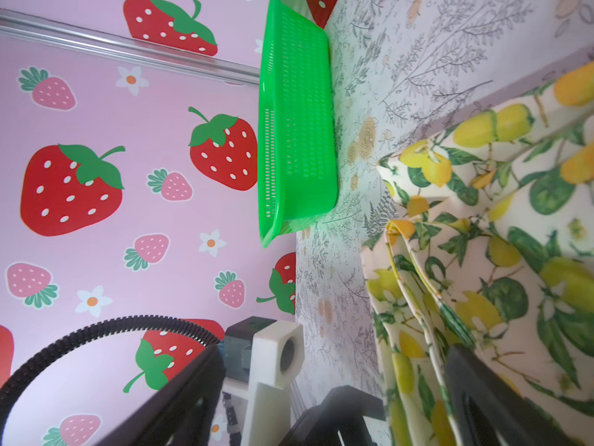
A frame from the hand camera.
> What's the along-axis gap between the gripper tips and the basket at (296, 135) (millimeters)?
294 mm forward.
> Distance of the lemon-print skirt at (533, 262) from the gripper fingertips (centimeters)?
About 10.0 cm straight-line.
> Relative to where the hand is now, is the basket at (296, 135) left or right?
The answer is left.
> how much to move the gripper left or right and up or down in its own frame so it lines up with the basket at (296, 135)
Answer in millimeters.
Move the gripper 57 mm left and 30 mm up.
